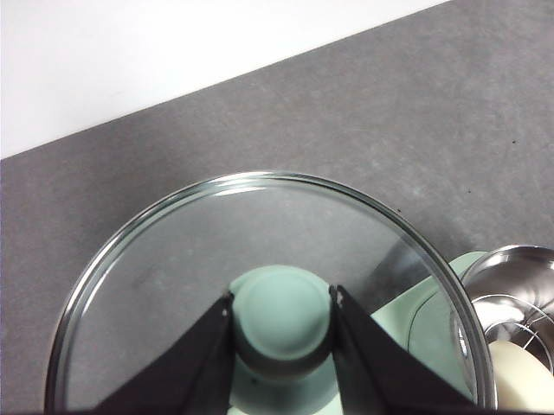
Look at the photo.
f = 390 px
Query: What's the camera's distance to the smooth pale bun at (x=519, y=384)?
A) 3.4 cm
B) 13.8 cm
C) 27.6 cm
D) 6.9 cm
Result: C) 27.6 cm
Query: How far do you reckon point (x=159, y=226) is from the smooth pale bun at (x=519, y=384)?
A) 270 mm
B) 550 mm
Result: A) 270 mm
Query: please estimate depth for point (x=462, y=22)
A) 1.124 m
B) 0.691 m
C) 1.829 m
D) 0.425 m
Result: B) 0.691 m
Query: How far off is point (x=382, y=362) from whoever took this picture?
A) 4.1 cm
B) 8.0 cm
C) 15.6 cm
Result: B) 8.0 cm
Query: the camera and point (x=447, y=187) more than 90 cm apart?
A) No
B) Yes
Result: A) No
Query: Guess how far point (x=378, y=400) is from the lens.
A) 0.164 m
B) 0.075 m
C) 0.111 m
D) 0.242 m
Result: B) 0.075 m
